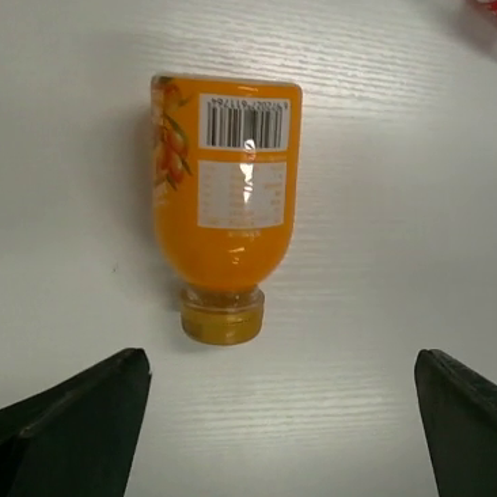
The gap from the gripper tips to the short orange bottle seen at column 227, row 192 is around 86 millimetres.
